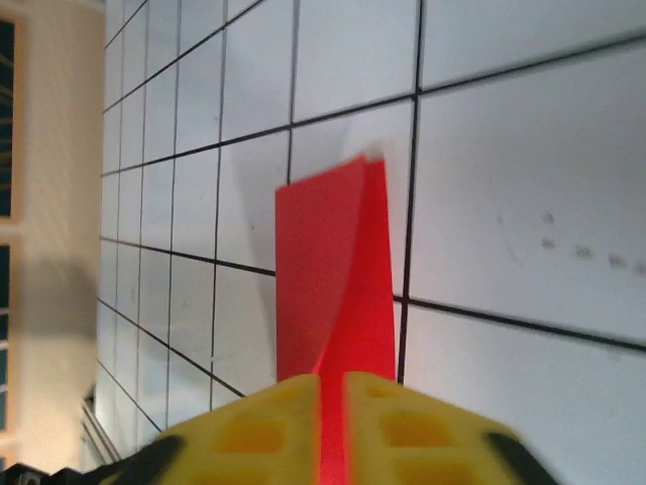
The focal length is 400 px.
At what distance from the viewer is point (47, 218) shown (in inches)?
26.30

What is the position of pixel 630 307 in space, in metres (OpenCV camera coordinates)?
(0.101, 0.020, 0.129)

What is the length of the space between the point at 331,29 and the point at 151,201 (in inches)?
12.46

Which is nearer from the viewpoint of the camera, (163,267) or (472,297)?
(472,297)

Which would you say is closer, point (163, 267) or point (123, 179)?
point (163, 267)

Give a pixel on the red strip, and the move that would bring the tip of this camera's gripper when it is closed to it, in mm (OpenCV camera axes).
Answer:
(328, 264), offset (1, -24, 144)

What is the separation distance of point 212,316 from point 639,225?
30.5cm

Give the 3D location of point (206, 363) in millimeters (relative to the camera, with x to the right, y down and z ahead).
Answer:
(-105, 105, 358)

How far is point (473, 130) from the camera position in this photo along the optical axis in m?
0.17

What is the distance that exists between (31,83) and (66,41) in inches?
3.67

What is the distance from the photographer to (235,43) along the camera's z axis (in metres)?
0.32

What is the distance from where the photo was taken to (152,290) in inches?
18.13

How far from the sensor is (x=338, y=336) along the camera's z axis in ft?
0.76

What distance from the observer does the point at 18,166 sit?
25.17 inches

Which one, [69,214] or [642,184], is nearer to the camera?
[642,184]

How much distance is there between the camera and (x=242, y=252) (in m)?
0.31

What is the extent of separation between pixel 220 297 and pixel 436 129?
0.23 m

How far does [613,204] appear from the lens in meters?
0.13
